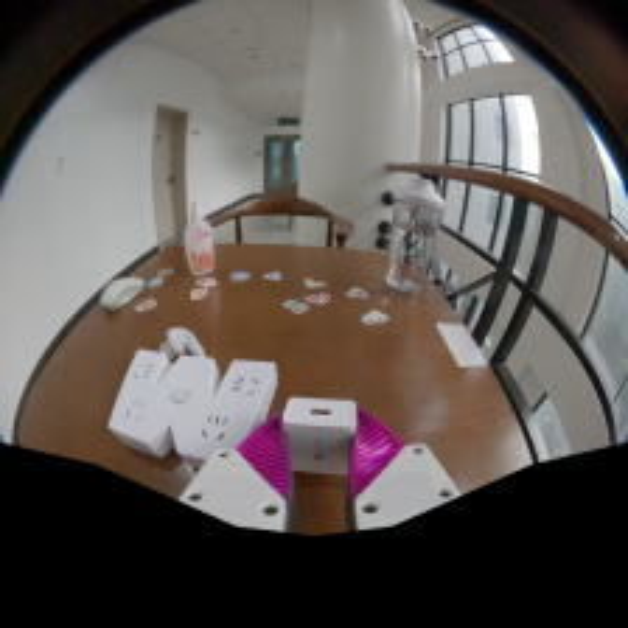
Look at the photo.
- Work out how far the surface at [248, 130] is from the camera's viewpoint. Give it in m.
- Around 4.860 meters.
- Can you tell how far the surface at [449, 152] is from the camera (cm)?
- The camera is 441.3 centimeters from the surface at [449, 152].
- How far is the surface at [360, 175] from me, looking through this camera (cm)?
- I'd estimate 123.7 centimeters.
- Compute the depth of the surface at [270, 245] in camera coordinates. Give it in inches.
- It's about 23.9 inches away.
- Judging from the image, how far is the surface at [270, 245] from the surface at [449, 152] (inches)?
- ~254.2 inches
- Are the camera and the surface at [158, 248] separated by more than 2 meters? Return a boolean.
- true
